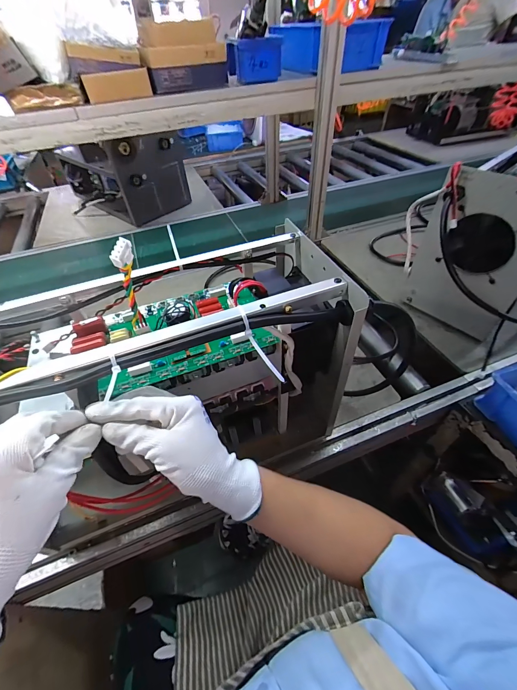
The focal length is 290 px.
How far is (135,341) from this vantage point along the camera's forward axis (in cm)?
27.0

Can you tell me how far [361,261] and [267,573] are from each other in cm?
82.0

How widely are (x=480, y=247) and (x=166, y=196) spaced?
1055mm

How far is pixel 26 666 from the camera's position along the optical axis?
0.401 meters

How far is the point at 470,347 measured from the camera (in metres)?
0.643

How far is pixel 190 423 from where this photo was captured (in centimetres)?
26.3

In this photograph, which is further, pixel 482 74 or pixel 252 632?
pixel 482 74

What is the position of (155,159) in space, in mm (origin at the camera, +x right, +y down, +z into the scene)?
(-370, -667, 1058)

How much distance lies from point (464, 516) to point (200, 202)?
137.0 cm

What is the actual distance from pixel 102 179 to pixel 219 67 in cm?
82.1

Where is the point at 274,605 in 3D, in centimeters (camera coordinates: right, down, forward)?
(2.8, 46.3, 52.3)

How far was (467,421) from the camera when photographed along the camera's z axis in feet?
1.791

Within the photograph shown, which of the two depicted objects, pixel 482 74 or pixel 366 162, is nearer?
pixel 482 74

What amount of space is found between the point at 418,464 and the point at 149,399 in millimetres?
720

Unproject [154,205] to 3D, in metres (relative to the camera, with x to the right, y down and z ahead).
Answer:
(-0.400, -0.534, 1.129)

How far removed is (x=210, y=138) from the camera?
1.686m

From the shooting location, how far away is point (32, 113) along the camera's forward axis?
589 millimetres

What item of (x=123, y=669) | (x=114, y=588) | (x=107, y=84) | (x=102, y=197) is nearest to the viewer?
(x=123, y=669)

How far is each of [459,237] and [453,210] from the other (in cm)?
9.8

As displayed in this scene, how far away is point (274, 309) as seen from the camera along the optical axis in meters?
0.293

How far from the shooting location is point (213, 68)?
25.90 inches

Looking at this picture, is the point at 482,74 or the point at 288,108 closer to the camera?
the point at 288,108

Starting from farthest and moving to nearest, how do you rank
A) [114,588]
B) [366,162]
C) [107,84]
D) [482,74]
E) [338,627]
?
1. [366,162]
2. [482,74]
3. [114,588]
4. [107,84]
5. [338,627]
